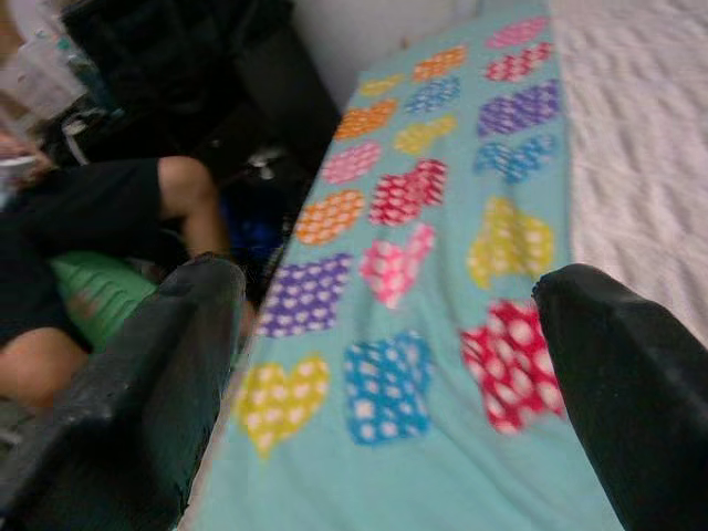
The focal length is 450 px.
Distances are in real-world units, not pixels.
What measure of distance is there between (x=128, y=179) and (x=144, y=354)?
1.006m

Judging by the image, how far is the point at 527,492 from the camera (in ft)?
1.097

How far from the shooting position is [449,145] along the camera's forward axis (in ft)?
2.473

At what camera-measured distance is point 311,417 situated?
480 mm

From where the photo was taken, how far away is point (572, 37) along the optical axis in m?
0.835

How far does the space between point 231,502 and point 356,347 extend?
0.674ft

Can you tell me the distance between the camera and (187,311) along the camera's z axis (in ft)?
0.235

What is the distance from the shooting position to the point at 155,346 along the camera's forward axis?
0.063 m

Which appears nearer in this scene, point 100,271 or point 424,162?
point 424,162

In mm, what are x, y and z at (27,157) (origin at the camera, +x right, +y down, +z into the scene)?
(-643, -205, 870)

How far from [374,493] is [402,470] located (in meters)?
0.031

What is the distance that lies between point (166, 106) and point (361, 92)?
1.558 ft

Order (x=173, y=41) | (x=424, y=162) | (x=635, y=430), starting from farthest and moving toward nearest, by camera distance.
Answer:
(x=173, y=41) → (x=424, y=162) → (x=635, y=430)

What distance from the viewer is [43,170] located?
89.7cm

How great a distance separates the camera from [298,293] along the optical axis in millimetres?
651

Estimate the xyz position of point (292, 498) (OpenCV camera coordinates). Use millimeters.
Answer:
(-58, 226, 423)

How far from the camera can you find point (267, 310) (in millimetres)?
651

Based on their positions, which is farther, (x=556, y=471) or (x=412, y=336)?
(x=412, y=336)

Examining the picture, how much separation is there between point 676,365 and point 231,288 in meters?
0.078

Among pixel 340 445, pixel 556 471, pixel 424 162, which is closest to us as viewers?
pixel 556 471

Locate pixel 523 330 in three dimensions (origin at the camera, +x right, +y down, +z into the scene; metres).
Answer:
(0.166, 0.067, 0.433)

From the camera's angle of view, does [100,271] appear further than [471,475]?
Yes

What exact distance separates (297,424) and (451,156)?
1.569 feet
